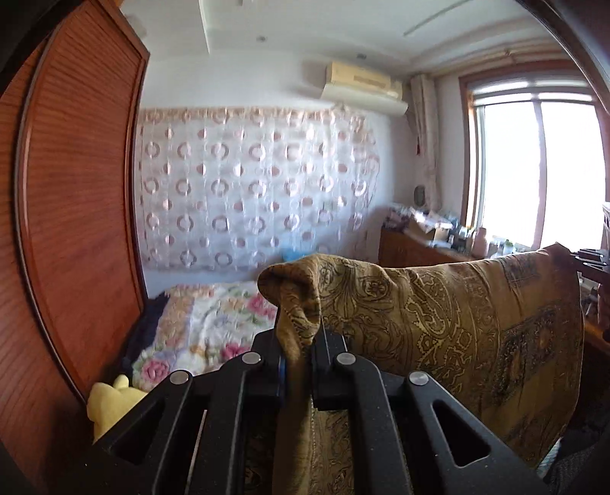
- Is the surface at (402,125) more in the foreground than the surface at (179,113)? Write 1 for yes and 0 for no.
- 0
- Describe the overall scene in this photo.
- A bedroom is seen from behind a black gripper, with a large patterned gold-brown cloth held up in front of it. Behind the cloth are a flowered bed, a wall covered by a sheer hanging with ring patterns, and a reddish-brown wooden wardrobe on the left. On the right, a bright window sits above a cluttered wooden surface.
- Tell me by how much the surface at (230,340) is farther from the camera than the surface at (320,352). Use meters. Answer in a sentence.
- The difference in camera distance, the surface at (230,340) minus the surface at (320,352), is 0.76 m.
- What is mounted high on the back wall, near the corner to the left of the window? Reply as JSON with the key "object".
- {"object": "air conditioner"}
- What's the distance to the bed @ (214,320) from the camera position? Use meters. Answer in a sentence.
- In this image, the depth of the bed @ (214,320) is roughly 0.97 m.
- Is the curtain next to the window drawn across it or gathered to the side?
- Gathered to the side
